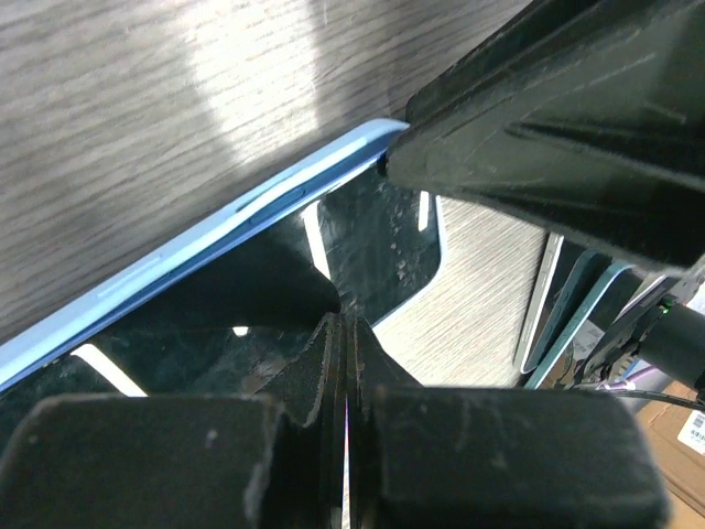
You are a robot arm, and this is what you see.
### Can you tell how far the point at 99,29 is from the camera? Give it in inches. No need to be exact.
Roughly 3 in

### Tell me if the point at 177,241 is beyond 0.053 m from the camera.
Yep

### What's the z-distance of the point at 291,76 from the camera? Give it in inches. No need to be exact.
Roughly 5 in

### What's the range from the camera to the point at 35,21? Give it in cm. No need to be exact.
Roughly 8 cm

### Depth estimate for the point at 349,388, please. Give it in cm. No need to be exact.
Roughly 8 cm

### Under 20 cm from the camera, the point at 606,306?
Nope

